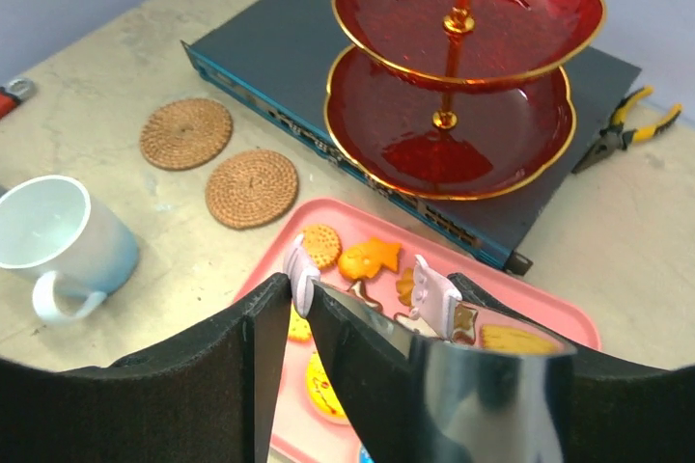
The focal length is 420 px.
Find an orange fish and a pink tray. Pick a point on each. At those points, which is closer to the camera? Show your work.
Orange fish: pixel (360, 262), depth: about 38.6 cm
Pink tray: pixel (309, 439), depth: about 33.2 cm
Comparison: 33.2 < 38.6
Closer: pink tray
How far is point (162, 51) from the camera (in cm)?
56.2
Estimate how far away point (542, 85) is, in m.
0.404
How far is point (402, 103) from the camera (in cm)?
43.2
